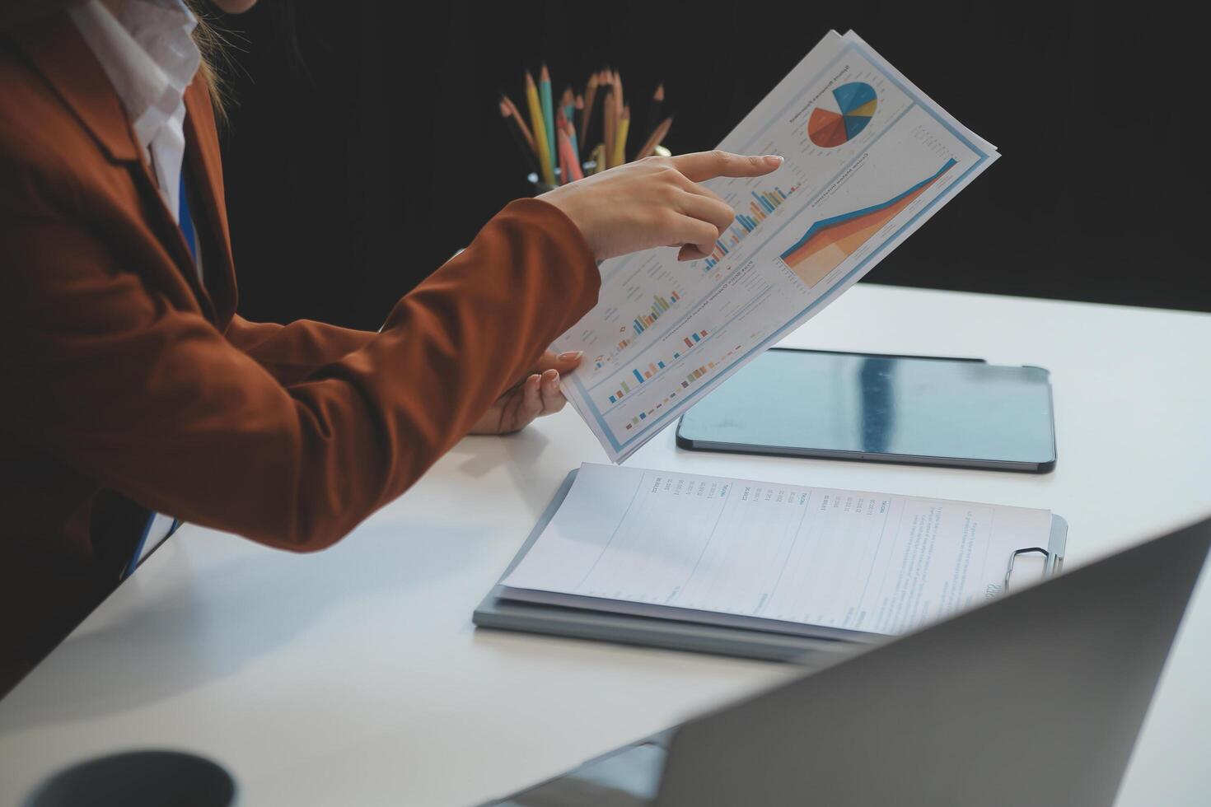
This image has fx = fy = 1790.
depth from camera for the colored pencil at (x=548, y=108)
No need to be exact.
about 59 inches

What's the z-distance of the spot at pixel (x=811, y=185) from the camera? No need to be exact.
about 40 inches

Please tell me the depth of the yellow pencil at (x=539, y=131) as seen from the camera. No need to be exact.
about 58 inches

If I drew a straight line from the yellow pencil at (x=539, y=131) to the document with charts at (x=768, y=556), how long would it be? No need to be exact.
about 25 inches

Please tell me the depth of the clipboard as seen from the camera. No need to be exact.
about 35 inches

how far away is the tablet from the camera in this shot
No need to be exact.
about 44 inches

